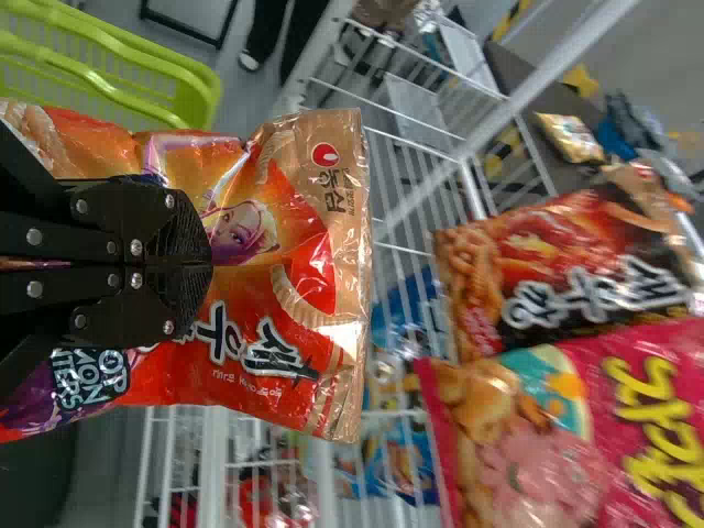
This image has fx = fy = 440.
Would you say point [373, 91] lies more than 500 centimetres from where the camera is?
No
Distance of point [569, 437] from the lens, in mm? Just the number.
294
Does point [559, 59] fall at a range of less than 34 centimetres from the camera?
No
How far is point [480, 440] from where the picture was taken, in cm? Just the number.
31.6
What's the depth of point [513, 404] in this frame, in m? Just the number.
0.316
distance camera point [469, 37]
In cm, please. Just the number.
216.6
